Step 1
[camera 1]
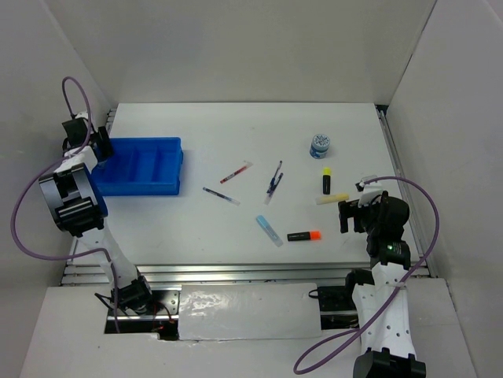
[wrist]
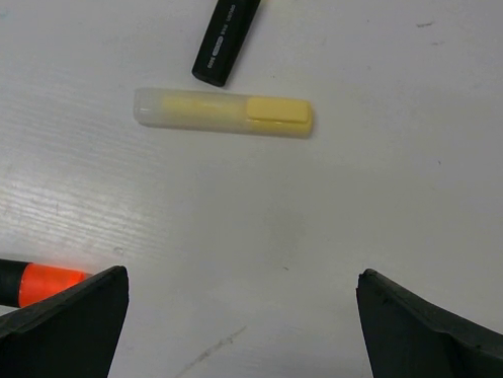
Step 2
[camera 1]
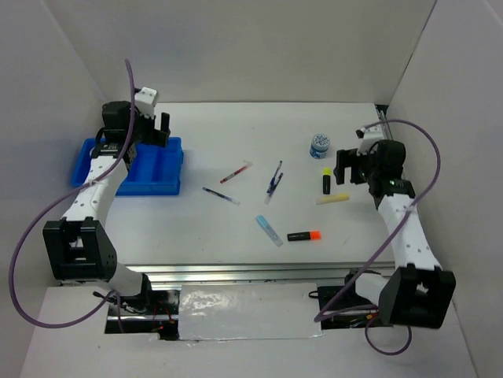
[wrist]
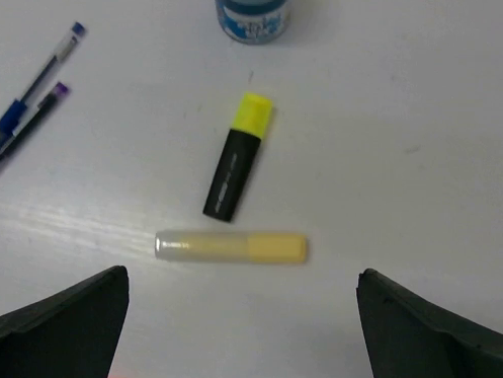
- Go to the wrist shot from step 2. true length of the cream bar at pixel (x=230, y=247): 0.121 metres
